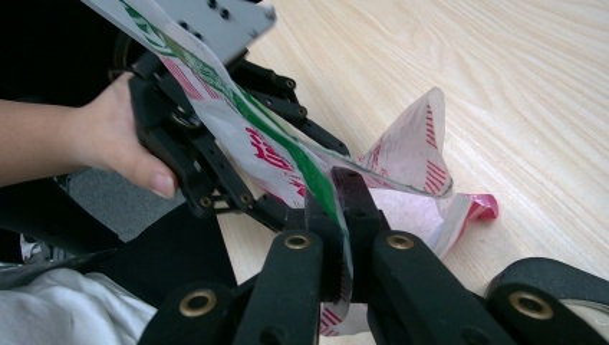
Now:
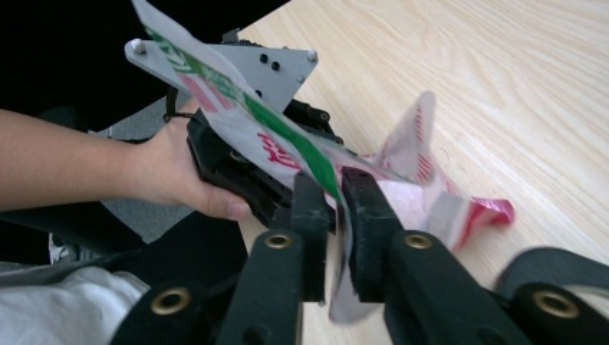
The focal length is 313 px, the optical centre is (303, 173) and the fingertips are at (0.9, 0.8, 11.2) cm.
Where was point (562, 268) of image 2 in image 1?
[554, 279]
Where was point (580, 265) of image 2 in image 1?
[573, 276]
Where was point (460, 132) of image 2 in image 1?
[448, 134]
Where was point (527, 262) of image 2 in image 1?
[519, 271]
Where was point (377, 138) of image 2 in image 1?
[363, 138]
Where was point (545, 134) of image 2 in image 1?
[531, 137]
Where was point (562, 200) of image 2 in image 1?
[548, 204]
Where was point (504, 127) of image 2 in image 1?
[492, 129]
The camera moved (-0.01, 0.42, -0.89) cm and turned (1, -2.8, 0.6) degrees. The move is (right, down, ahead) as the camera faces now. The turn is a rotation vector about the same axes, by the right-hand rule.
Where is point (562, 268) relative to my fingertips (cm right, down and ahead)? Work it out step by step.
Same point in image 1: (554, 279)
Lens distortion: small
Without the rotation = (554, 279) rotated by (-1, 2.8, -0.6) degrees = (583, 287)
Disparity in x = 583 - 562 = 21 px
Pixels from centre = 583 - 303 = 280 px
Depth = (focal length * move right - pixels from centre * move ahead) / disparity = (313 * (-0.01) - 280 * (-0.89)) / 21 = (-3.13 - (-249.2)) / 21 = 246.07 / 21 = 11.7 cm
Right of the camera = (x - centre x) * depth / focal length = (562 - 303) * 11.7 / 313 = 9.7 cm
Down from the camera = (y - centre y) * depth / focal length = (268 - 173) * 11.7 / 313 = 3.6 cm
Offset = (right, down, depth) - fingertips = (9.7, 3.6, 11.7) - (0.9, 0.8, 11.2) = (8.8, 2.8, 0.5) cm
If I closed now, would that point be between the fingertips? no
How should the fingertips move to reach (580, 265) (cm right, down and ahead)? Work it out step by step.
Same point in image 1: (573, 276)
Lens distortion: small
Without the rotation = (573, 276) rotated by (-1, 2.8, -0.6) degrees = (604, 284)
Disparity in x = 604 - 580 = 24 px
Pixels from centre = 604 - 303 = 301 px
Depth = (focal length * move right - pixels from centre * move ahead) / disparity = (313 * (-0.01) - 301 * (-0.89)) / 24 = (-3.13 - (-267.89)) / 24 = 264.76 / 24 = 11.0 cm
Right of the camera: about 9.9 cm
Down from the camera: about 3.3 cm
Offset = (right, down, depth) - fingertips = (9.9, 3.3, 11.0) - (0.9, 0.8, 11.2) = (9.0, 2.5, -0.2) cm
If I closed now, would that point be between the fingertips? no
